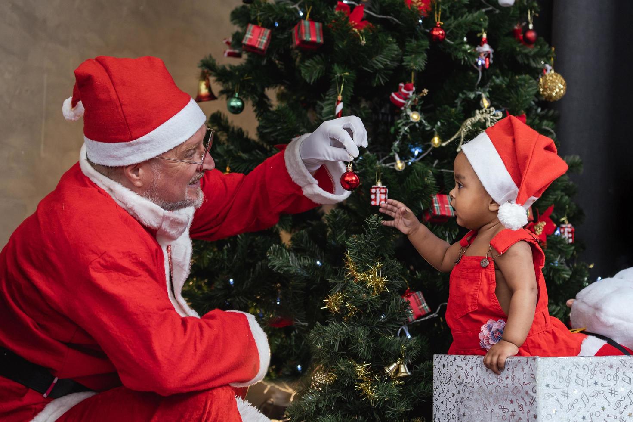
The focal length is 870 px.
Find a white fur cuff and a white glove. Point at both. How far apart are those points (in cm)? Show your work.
White fur cuff: pixel (260, 349), depth ≈ 152.1 cm
White glove: pixel (333, 142), depth ≈ 173.5 cm
Gap across the image ≈ 40.1 cm
Depth gap = 173.5 − 152.1 = 21.4 cm
Total distance = √(gap across the image² + depth gap²) = √(40.1² + 21.4²) = 45.5 cm
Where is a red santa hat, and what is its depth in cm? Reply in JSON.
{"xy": [130, 109], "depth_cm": 152.6}
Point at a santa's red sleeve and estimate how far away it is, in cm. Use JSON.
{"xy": [159, 329], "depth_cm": 139.6}
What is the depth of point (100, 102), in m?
1.51
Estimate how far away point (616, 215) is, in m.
2.60
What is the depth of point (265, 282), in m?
2.10
